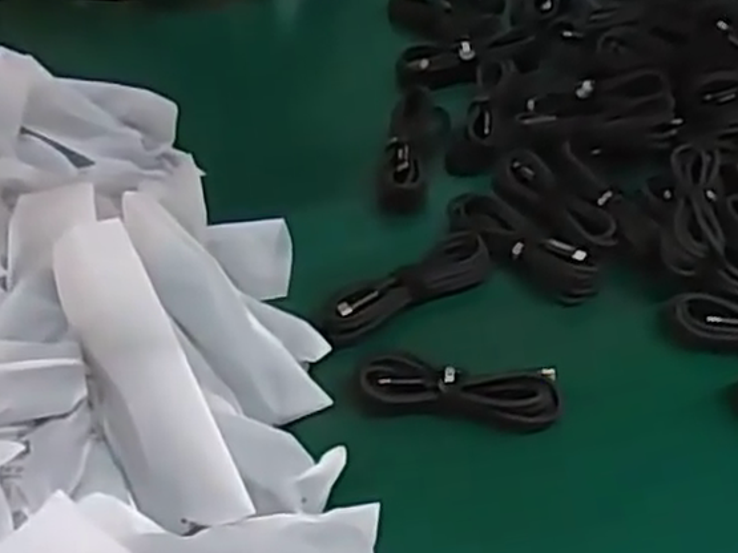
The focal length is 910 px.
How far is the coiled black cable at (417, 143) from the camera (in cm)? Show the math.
Edge pixels: (426, 89), (395, 214)
Real span: about 9.2 cm
Span in pixels = sqrt((426 - 395)^2 + (214 - 89)^2) = 129 px
Distance = focal length * real span / span in pixels = 910 * 9.2 / 129 = 64.9 cm
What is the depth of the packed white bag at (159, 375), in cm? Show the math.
Edge pixels: (72, 226), (209, 527)
Real span: about 16.1 cm
Span in pixels = sqrt((209 - 72)^2 + (527 - 226)^2) = 331 px
Distance = focal length * real span / span in pixels = 910 * 16.1 / 331 = 44.3 cm
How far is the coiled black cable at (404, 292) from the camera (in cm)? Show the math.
Edge pixels: (321, 330), (486, 247)
Real span: about 11.3 cm
Span in pixels = sqrt((486 - 321)^2 + (330 - 247)^2) = 185 px
Distance = focal length * real span / span in pixels = 910 * 11.3 / 185 = 55.6 cm
